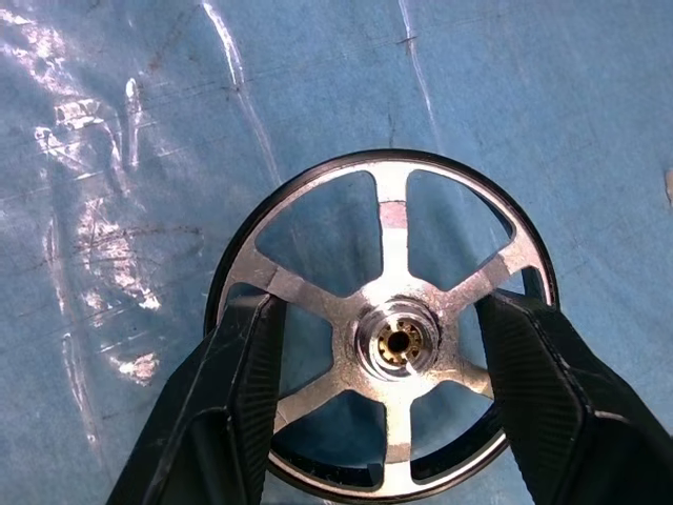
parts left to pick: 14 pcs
Input: Quick check: how far is the spot at pixel (319, 477) from the spoked rotor at pixel (386, 335)? Roughly is fine.
Output: 4 centimetres
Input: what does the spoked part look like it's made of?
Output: The spokes look like bare silvery metal.
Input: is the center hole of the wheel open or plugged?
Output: The center hole looks open.
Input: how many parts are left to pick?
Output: 14 pcs
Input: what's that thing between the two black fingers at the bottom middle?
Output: a six-spoked wheel
